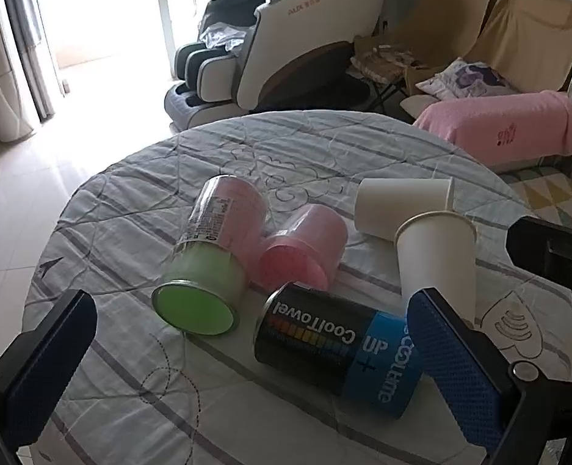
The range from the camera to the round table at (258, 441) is 223 millimeters.
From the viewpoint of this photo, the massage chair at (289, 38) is 1602 millimeters away.
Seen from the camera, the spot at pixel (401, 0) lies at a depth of 2090 millimeters.
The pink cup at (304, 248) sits 277 millimeters from the camera.
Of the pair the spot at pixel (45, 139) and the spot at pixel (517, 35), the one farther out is the spot at pixel (45, 139).
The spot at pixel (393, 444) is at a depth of 215 millimeters.
